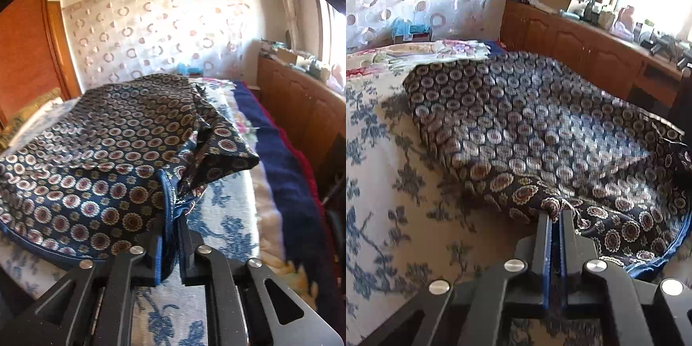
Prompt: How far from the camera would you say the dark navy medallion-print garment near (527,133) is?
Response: 10.1 inches

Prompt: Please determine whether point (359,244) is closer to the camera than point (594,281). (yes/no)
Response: no

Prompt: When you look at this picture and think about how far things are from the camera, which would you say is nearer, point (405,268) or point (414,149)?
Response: point (405,268)

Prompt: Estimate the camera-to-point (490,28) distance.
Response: 78.7 inches

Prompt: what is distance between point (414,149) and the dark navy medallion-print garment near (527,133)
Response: 4.8 inches

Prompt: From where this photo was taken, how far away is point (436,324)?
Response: 2.2 inches

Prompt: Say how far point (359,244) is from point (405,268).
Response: 1.7 inches

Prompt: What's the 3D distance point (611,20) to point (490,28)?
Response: 45.7 inches

